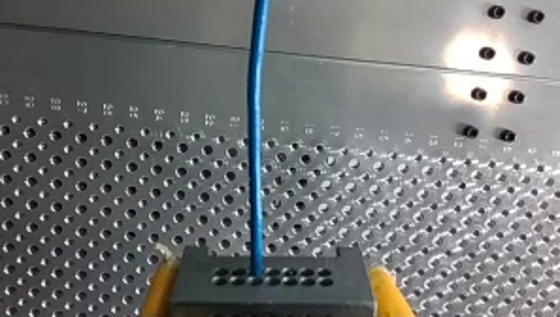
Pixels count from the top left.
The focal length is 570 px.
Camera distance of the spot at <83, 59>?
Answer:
0.435 m
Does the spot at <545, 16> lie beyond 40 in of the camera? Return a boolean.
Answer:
false
